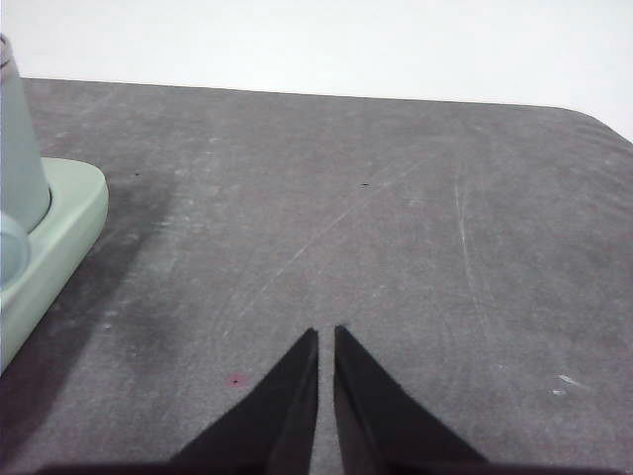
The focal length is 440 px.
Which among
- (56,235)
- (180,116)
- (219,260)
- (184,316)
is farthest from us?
(180,116)

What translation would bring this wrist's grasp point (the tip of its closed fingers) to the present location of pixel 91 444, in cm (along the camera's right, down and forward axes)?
(-11.2, 7.0, 9.0)

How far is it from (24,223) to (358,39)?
1.705 ft

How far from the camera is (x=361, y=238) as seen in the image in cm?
37.2

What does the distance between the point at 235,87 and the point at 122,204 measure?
13.73 inches

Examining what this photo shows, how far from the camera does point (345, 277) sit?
0.33m

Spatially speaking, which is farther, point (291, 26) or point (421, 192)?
point (291, 26)

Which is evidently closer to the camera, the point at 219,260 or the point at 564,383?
the point at 564,383

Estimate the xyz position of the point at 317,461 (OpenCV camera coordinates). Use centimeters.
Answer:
(-0.3, 10.8, 21.4)

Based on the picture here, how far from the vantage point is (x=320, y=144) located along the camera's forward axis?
0.53 meters

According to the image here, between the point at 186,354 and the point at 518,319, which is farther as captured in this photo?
the point at 518,319

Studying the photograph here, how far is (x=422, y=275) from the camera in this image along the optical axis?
1.106ft

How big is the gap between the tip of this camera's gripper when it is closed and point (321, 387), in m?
0.14

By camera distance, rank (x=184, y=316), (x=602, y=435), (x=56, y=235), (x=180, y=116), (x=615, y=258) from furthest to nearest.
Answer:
(x=180, y=116)
(x=615, y=258)
(x=184, y=316)
(x=56, y=235)
(x=602, y=435)

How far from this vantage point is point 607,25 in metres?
0.62

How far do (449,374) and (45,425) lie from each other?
21.5 cm

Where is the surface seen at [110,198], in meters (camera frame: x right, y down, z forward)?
(-0.191, -0.034, 0.398)

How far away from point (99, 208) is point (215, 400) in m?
0.15

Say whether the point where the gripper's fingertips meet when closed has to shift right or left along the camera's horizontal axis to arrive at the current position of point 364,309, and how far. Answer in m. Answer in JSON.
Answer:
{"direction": "right", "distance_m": 0.026}

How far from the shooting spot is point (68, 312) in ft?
0.93

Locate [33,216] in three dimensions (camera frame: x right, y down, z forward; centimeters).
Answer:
(-16.8, -1.2, 25.9)

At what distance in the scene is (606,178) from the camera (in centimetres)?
50.2

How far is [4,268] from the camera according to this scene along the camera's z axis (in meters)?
0.21

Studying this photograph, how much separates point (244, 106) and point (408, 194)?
0.995ft

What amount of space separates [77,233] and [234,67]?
0.46 m

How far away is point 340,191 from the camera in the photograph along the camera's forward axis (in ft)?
1.44

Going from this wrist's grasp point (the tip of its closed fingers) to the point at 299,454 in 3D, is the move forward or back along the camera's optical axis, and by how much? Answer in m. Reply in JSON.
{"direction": "back", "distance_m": 0.033}
